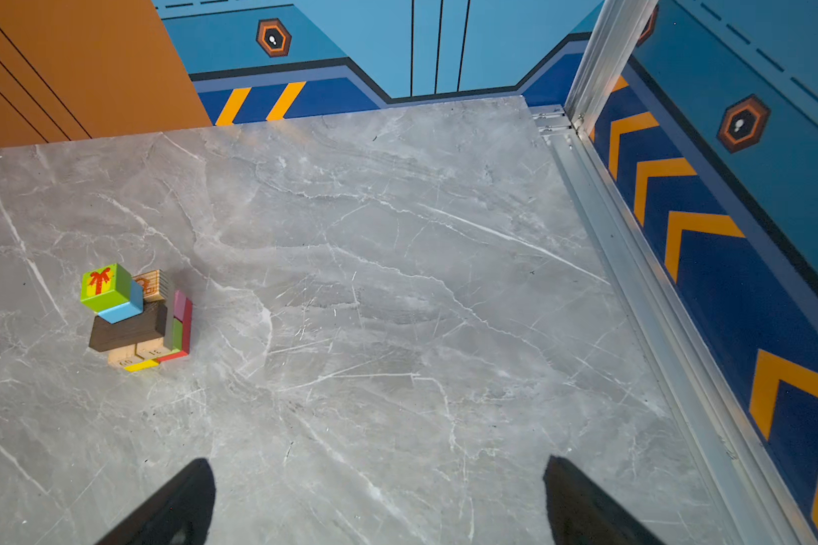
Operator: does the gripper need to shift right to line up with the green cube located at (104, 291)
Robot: No.
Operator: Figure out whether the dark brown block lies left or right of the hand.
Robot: left
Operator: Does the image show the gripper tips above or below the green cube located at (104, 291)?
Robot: Below.
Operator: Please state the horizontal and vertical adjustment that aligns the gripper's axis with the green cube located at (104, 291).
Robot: Left by 0.223 m, down by 0.043 m.
